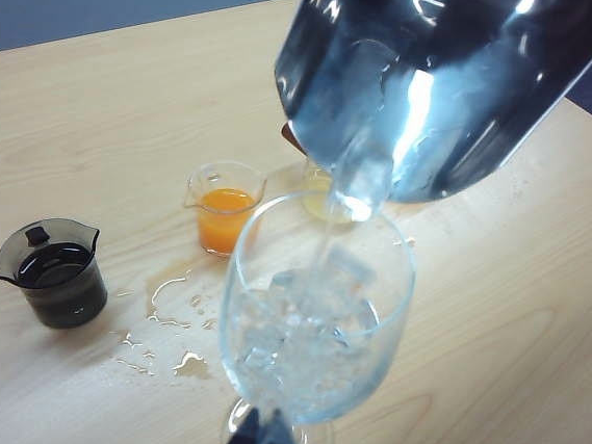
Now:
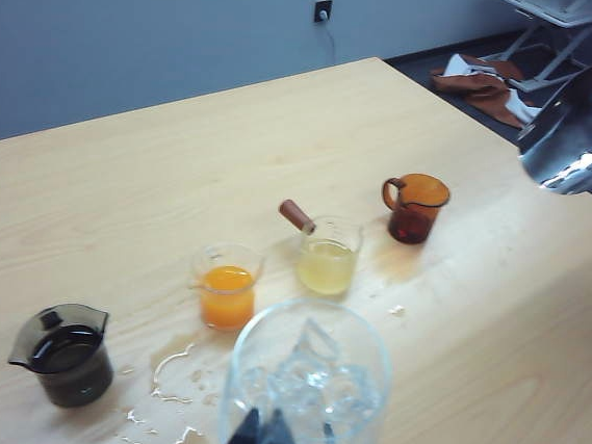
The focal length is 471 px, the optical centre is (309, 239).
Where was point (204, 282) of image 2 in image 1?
[202, 202]
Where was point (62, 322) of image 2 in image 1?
[50, 239]
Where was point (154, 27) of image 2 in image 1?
out of view
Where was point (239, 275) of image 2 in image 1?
[240, 196]
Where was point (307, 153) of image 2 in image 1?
hidden
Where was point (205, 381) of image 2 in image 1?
[204, 306]
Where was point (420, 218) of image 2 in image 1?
hidden
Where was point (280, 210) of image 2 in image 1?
[283, 134]
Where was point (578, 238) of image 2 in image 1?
out of view
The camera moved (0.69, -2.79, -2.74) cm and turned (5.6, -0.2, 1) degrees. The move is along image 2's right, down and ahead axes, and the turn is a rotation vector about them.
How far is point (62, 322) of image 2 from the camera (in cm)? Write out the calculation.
Same point in image 1: (50, 239)
Lens distortion: small
Corrected for the turn = (50, 239) rotated by (-5.6, 0.2, -1) degrees = (51, 290)
Parallax in y = 290 - 322 = -32 px
Pixels from centre = 290 - 239 = 51 px
Depth = (focal length · move down - pixels from centre · move ahead) / parallax = (471 · (-2.79) - 51 · (-2.74)) / (-32) = (-1314.09 - (-139.74)) / (-32) = -1174.35 / (-32) = 36.7 cm
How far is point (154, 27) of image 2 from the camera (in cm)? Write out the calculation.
Same point in image 1: out of view, so can't triangulate
Estimated depth ≈ 172.2 cm
